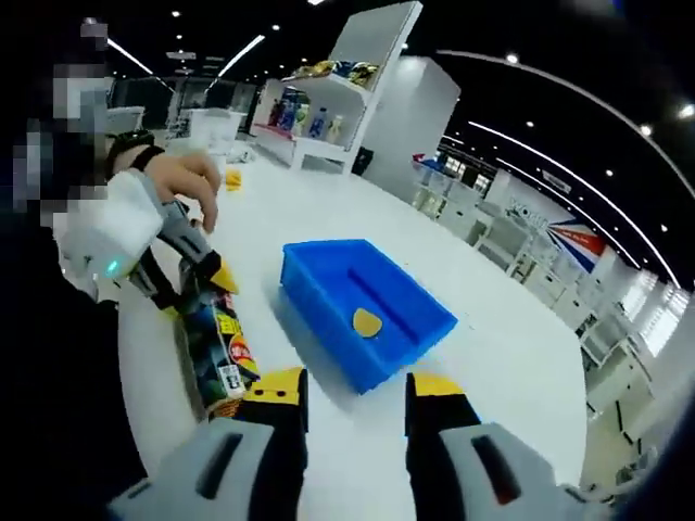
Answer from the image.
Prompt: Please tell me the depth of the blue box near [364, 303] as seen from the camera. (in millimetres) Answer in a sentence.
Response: From the viewpoint of this photo, the blue box near [364, 303] is 386 mm away.

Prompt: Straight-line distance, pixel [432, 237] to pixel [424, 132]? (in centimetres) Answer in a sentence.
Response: Pixel [432, 237] and pixel [424, 132] are 268.2 cm apart.

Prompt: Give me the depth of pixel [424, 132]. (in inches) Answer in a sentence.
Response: The distance between the lens and pixel [424, 132] is 110.8 in.

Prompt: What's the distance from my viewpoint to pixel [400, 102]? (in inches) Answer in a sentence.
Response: The distance from the camera to pixel [400, 102] is 94.0 in.

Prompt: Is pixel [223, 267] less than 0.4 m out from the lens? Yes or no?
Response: Yes

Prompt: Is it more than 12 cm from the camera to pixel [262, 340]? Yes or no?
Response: Yes

